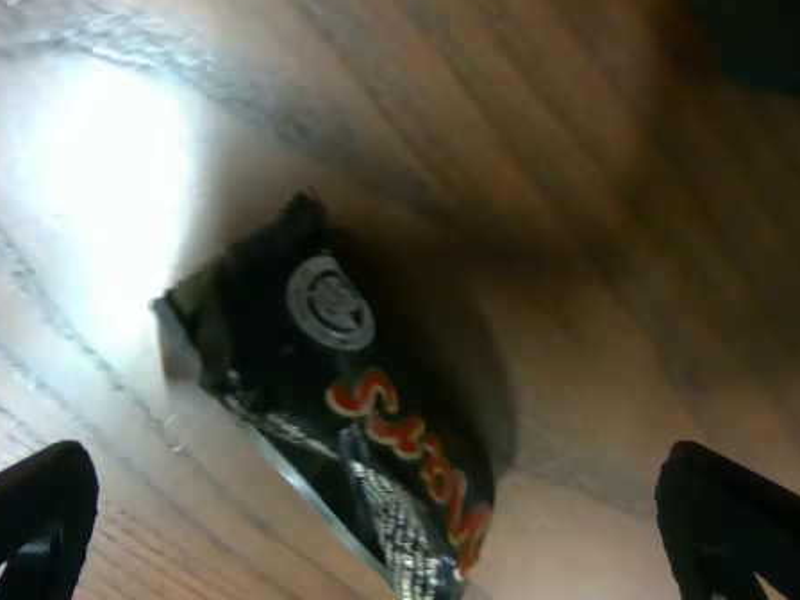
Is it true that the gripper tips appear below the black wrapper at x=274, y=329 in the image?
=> Yes.
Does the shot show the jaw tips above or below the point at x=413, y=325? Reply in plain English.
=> The jaw tips appear below the point at x=413, y=325 in the shot.
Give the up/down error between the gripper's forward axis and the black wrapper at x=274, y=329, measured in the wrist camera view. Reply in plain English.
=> In the gripper's frame, the black wrapper sits relative to its pointing line, up or down, at 3.0 cm up.
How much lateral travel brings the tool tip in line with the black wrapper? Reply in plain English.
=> The left/right displacement of the black wrapper relative to the tool tip is 1.4 cm left.
